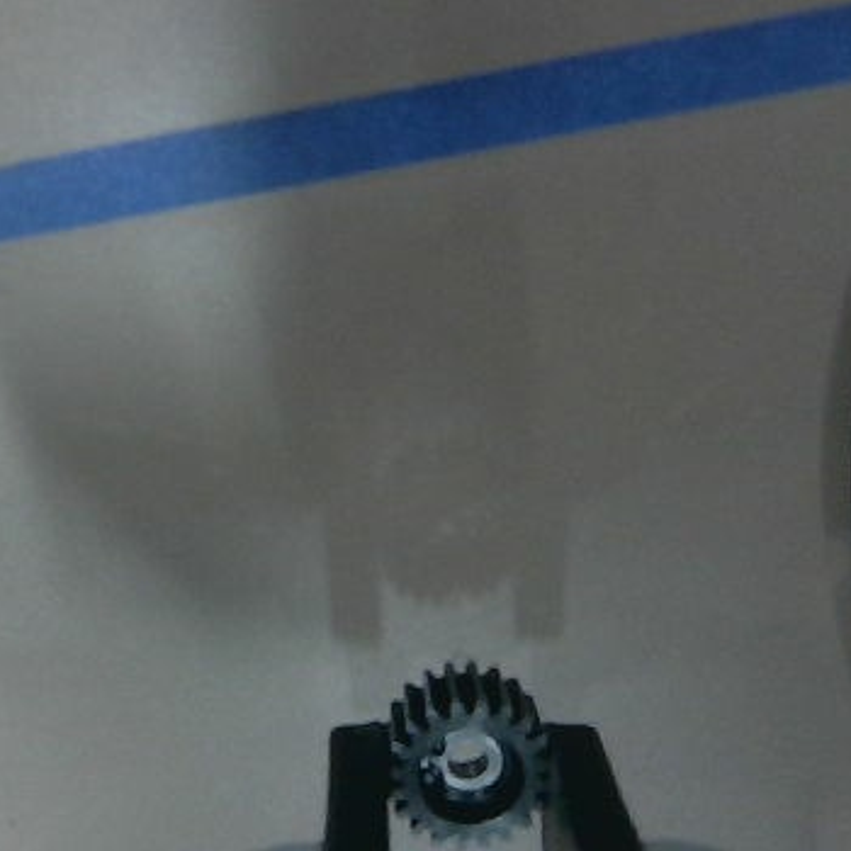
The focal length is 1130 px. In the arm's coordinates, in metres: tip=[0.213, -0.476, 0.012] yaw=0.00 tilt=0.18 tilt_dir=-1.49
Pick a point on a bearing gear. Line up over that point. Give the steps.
Bearing gear: pixel (468, 769)
Going straight down, the gripper lands at: (463, 795)
Gap right in the picture ≈ 0.000 m
Gap up in the picture ≈ 0.011 m
Picture right, in the arm's axes = (cos(yaw), sin(yaw)) = (cos(0.00), sin(0.00)) = (1.000, 0.000)
Picture up, in the arm's axes = (-sin(yaw), cos(yaw)) = (0.000, 1.000)
Move = gap right * picture right + gap up * picture up = 0.000 * (1.000, 0.000) + 0.011 * (0.000, 1.000) = (0.000, 0.011) m
New position = tip + move = (0.213, -0.476) + (0.000, 0.011) = (0.213, -0.465) m
Distance to move = sqrt(0.000^2 + 0.011^2) = 0.011 m
Already lined up (within 0.02 m)? 0.011 < 0.02, so yes
